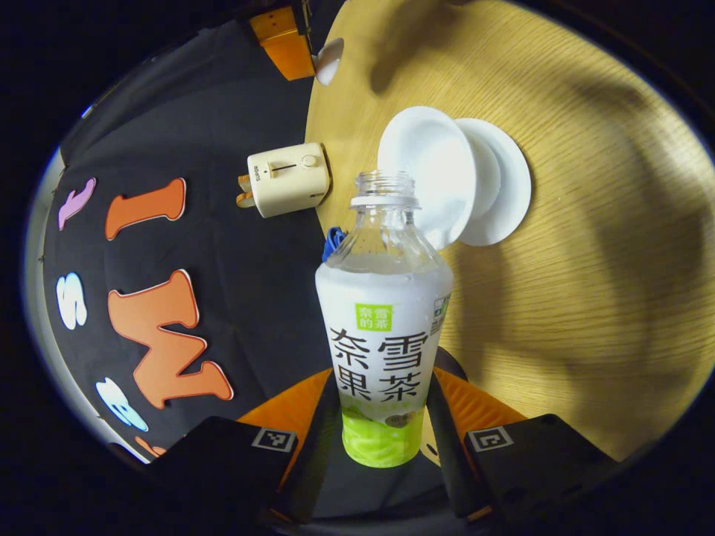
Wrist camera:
From the viewpoint of this photo, pixel [308, 437] is 70 millimeters away.
Between pixel [221, 415] and pixel [499, 208], the distance is 739 millimeters.
Relative to the camera, pixel [500, 138] sits at a depth of 108 millimeters.
Of pixel [489, 257] and pixel [540, 302], the more distant from the viewpoint is pixel [489, 257].
